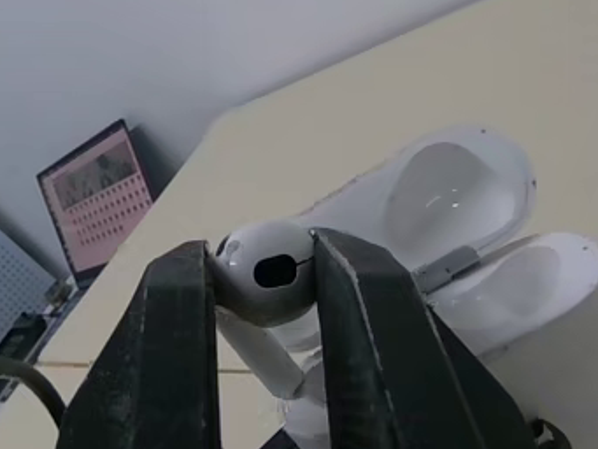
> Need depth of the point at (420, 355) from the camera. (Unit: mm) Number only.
74
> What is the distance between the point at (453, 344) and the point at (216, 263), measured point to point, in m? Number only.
0.037
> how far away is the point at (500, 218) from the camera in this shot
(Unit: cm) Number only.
10.7
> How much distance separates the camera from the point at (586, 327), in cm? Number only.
9.3
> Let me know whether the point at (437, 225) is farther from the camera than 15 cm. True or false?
False.
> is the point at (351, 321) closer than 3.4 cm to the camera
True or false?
False.
